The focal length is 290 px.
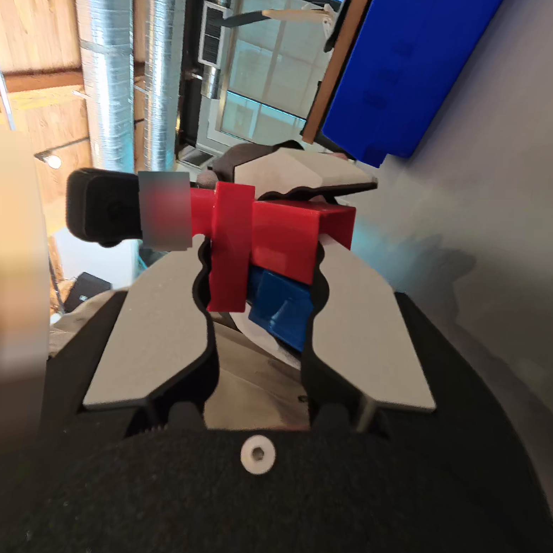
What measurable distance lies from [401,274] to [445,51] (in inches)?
8.52

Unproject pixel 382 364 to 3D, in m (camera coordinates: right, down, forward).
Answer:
(0.025, 0.021, 0.072)

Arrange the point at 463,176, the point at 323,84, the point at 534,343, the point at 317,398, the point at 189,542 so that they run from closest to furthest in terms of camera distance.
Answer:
the point at 189,542, the point at 317,398, the point at 534,343, the point at 463,176, the point at 323,84

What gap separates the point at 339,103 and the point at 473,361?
0.27 metres

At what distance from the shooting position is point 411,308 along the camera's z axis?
89 mm

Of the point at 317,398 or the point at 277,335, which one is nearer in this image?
the point at 317,398

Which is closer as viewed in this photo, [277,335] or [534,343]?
[534,343]

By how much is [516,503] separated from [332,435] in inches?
1.21

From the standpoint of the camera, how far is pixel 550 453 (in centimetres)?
9.0

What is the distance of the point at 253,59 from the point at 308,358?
5.60 meters

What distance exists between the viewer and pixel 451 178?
204mm

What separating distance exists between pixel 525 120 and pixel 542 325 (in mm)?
116

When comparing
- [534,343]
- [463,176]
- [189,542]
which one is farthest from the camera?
[463,176]

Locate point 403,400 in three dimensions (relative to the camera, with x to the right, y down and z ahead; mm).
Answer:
(27, 26, 65)

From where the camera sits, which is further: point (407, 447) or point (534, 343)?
point (534, 343)

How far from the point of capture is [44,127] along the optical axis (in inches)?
103.05

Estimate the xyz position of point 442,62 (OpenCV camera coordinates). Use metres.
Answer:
(0.155, -0.202, 0.262)

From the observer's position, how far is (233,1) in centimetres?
351.8

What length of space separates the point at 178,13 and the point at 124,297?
390.9 centimetres

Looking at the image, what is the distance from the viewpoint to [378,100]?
283 mm

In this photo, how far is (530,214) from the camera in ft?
0.42

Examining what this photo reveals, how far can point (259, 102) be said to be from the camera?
478.0cm

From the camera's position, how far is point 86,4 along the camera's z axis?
198.2 centimetres
